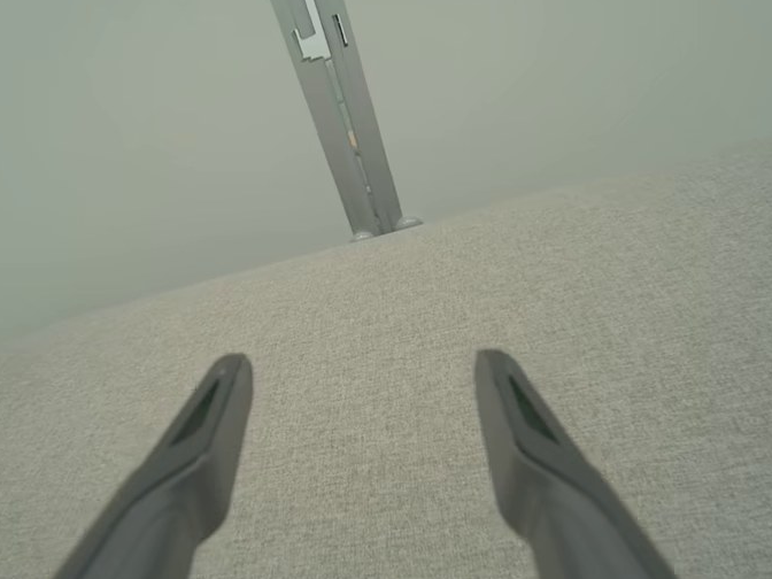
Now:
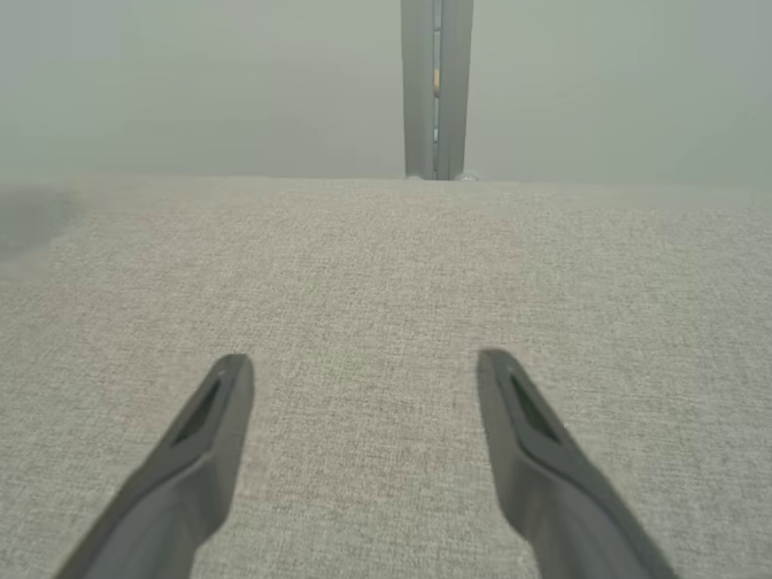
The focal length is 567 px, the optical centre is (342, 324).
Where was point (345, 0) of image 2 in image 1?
[256, 104]
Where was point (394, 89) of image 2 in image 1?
[321, 164]
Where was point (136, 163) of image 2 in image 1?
[116, 288]
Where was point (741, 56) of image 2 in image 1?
[607, 54]
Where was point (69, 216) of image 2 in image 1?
[65, 356]
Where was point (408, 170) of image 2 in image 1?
[352, 226]
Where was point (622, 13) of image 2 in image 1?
[492, 49]
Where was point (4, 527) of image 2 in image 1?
out of view
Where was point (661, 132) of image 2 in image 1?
[561, 135]
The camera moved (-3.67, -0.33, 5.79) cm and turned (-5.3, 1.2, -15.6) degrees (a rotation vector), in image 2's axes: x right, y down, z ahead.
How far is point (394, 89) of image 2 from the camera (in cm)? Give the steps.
In image 1: (321, 164)
Lens distortion: small
With the camera's turn undone = (321, 164) rotated by (5.3, -1.2, 15.6) degrees = (361, 105)
Disparity in x = 361 − 394 = -33 px
Pixels from centre = 361 − 342 = 19 px
Depth = (focal length × move right − pixels from centre × move ahead) ÷ disparity = (567 × (-3.67) − 19 × 5.79) ÷ (-33) = (-2080.89 − 110.01) ÷ (-33) = -2190.9 ÷ (-33) = 66.4 cm
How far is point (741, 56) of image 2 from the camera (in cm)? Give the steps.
In image 1: (607, 54)
Lens distortion: too large to triangulate
Depth ≈ 57.4 cm
